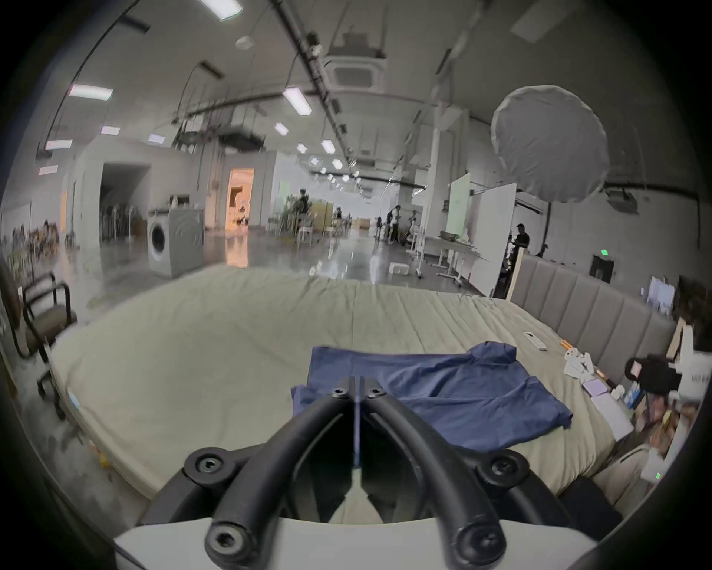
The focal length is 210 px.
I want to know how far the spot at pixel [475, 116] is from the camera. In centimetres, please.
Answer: 471.6 centimetres
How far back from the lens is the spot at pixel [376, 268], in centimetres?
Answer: 386.7 centimetres
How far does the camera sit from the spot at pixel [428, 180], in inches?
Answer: 229.7 inches
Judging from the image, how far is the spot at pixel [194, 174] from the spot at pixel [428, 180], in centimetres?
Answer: 799.0 centimetres
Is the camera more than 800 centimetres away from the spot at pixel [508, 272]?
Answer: no
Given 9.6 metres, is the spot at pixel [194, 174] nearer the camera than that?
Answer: yes
